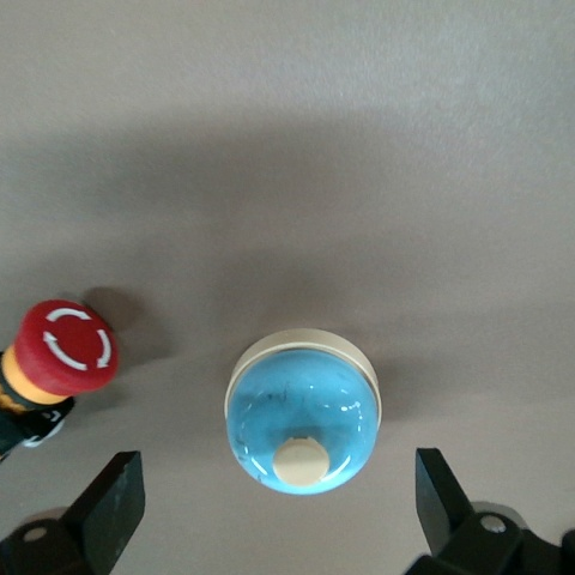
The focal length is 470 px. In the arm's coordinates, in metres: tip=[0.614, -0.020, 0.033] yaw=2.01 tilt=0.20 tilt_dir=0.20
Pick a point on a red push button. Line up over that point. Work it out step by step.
Red push button: pixel (65, 350)
Going straight down, the gripper lands at: (278, 458)
Gap right in the picture ~ -0.077 m
Gap up in the picture ~ 0.037 m
Picture right, in the arm's axes = (cos(yaw), sin(yaw)) = (cos(2.01), sin(2.01)) = (-0.425, 0.905)
Picture up, in the arm's axes = (-sin(yaw), cos(yaw)) = (-0.905, -0.425)
Move = gap right * picture right + gap up * picture up = -0.077 * (-0.425, 0.905) + 0.037 * (-0.905, -0.425) = (-0.001, -0.085) m
Goal = tip + move = (0.614, -0.020) + (-0.001, -0.085) = (0.613, -0.105) m
Length of the move = sqrt((-0.001)**2 + (-0.085)**2) = 0.085 m
Lined up before the move (within 0.02 m)? 0.085 >= 0.02, so no
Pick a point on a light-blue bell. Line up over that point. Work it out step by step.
Light-blue bell: pixel (302, 406)
Going straight down, the gripper lands at: (278, 458)
Gap right in the picture ~ 0.009 m
Gap up in the picture ~ 0.019 m
Picture right, in the arm's axes = (cos(yaw), sin(yaw)) = (cos(2.01), sin(2.01)) = (-0.425, 0.905)
Picture up, in the arm's axes = (-sin(yaw), cos(yaw)) = (-0.905, -0.425)
Move = gap right * picture right + gap up * picture up = 0.009 * (-0.425, 0.905) + 0.019 * (-0.905, -0.425) = (-0.021, 0.000) m
Goal = tip + move = (0.614, -0.020) + (-0.021, 0.000) = (0.593, -0.020) m
Length of the move = sqrt((-0.021)**2 + 0.000**2) = 0.021 m
Lined up before the move (within 0.02 m)? 0.021 >= 0.02, so no
